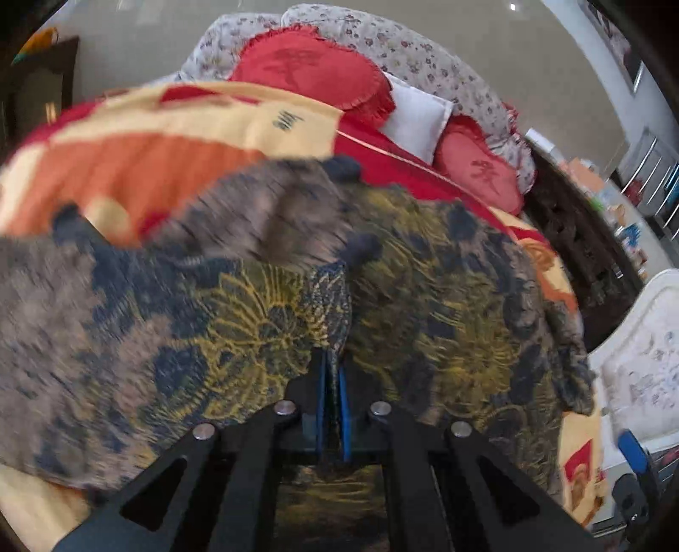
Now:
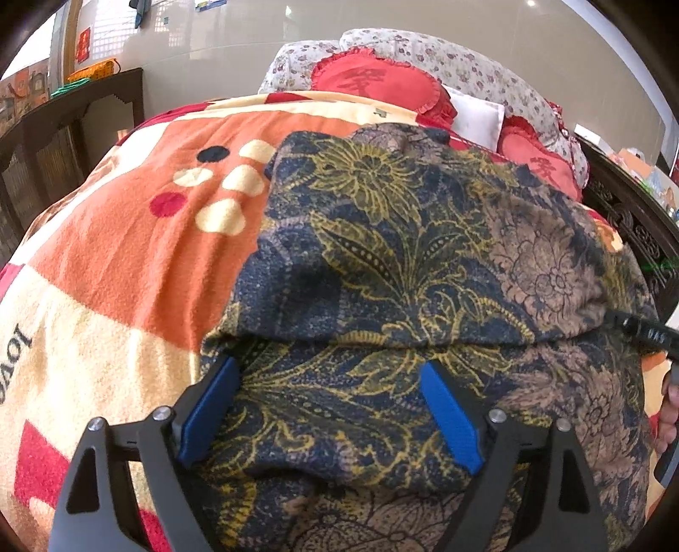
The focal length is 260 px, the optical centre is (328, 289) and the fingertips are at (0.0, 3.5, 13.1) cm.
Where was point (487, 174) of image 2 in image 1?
[405, 231]
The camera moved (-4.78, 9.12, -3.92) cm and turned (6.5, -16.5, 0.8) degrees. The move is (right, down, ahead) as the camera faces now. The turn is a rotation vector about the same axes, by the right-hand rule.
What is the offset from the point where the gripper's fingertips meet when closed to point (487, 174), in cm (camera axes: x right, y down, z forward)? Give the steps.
Match in image 1: (405, 231)
Lens distortion: too large to triangulate
Depth by eye: about 19.3 cm
Right of the camera: about 14.9 cm
Down from the camera: about -10.8 cm
From the fingertips = (right, down, depth) - fingertips = (14.9, -10.8, 19.3) - (0.0, 3.5, 13.1) = (14.9, -14.3, 6.2) cm
If I closed now, would that point be between the fingertips? no
